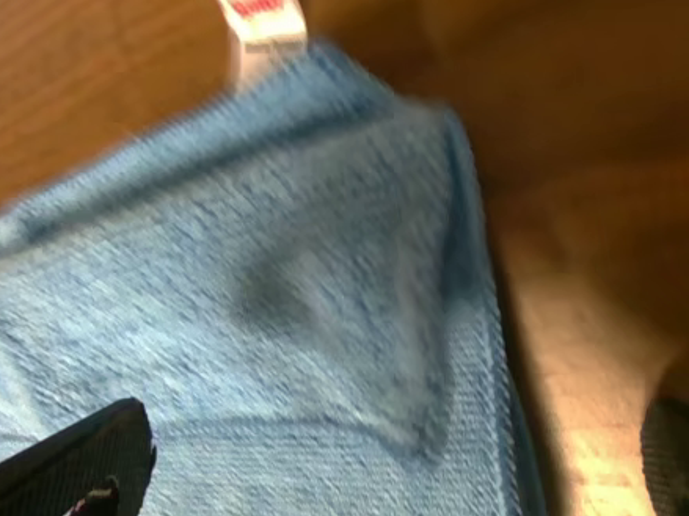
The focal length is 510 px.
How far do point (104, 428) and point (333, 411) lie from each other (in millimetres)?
56

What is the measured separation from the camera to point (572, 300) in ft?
0.320

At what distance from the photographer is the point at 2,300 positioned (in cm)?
19.2

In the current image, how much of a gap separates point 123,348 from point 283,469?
0.062 metres

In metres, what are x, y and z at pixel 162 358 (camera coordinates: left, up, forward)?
(0.052, -0.029, 0.152)

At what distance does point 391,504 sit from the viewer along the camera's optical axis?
0.122 m

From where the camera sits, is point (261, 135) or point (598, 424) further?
point (261, 135)

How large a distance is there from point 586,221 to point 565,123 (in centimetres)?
1.9

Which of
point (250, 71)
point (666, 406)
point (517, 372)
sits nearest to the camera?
point (666, 406)

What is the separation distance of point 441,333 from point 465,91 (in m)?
0.051

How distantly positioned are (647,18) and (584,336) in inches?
2.33

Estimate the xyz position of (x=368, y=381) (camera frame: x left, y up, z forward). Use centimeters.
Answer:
(-0.6, -2.9, 11.9)

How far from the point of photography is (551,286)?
0.099 meters

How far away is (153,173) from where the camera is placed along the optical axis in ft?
0.470

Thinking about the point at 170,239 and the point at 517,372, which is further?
the point at 170,239

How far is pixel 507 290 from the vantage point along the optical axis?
104 mm

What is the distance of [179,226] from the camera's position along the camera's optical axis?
0.141 metres

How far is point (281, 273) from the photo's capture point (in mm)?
125

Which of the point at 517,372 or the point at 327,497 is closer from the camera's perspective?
the point at 517,372

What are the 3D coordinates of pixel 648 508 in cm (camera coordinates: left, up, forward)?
(-6.1, -5.0, 9.6)

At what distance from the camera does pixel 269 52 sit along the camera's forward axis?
12.4 cm

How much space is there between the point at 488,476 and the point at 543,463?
1.2 cm

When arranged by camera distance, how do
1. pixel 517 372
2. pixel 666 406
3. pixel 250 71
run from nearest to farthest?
pixel 666 406 < pixel 517 372 < pixel 250 71
